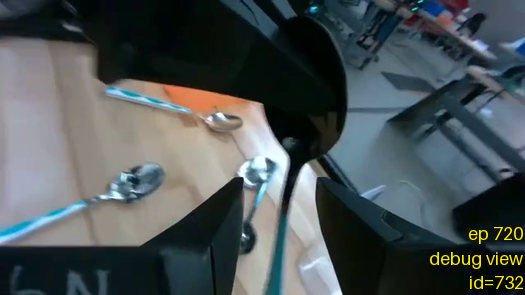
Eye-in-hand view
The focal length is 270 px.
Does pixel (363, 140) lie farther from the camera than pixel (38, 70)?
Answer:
yes
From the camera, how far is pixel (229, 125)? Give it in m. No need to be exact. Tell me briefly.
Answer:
Looks like 0.42 m.
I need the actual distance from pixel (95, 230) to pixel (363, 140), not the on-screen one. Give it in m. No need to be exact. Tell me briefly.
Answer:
Just about 2.38 m.
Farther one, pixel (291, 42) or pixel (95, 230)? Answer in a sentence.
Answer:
Pixel (95, 230) is further away.
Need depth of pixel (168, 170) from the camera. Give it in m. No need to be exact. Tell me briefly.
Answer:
Around 0.34 m.
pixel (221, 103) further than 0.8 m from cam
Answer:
no
